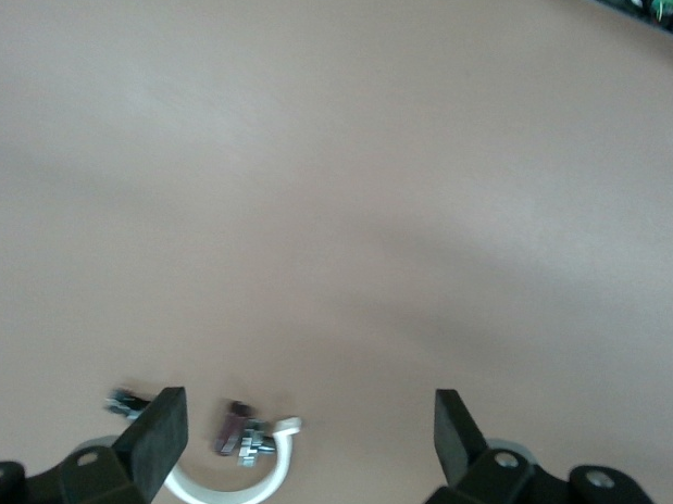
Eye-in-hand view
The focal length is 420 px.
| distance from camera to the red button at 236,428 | 51 cm |
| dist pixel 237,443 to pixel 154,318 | 18 cm |
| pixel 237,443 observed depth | 52 cm |
